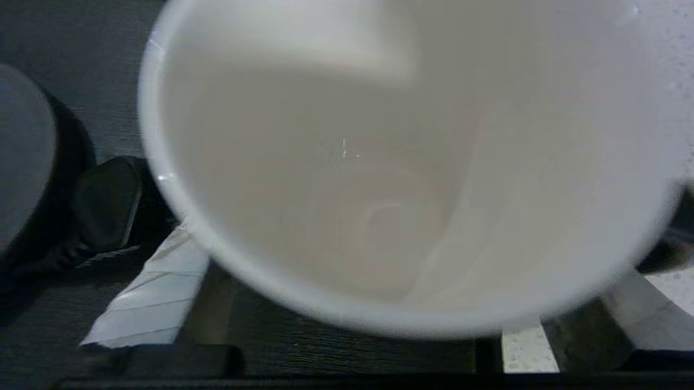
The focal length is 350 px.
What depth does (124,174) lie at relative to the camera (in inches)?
5.24

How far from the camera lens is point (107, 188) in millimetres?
132

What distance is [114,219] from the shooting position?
0.13 m

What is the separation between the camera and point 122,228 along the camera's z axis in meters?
0.13
